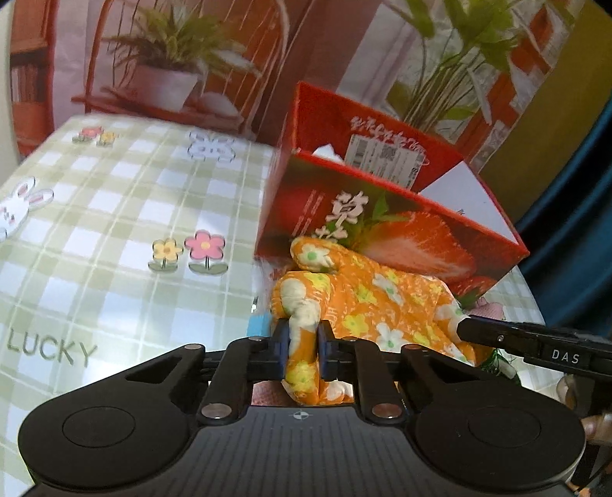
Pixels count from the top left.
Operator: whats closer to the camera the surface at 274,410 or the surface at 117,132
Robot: It looks like the surface at 274,410 is nearer.
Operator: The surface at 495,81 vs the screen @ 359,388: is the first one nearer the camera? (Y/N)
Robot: I can't find the screen in this picture.
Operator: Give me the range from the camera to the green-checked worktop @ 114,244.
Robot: 239 millimeters or so.
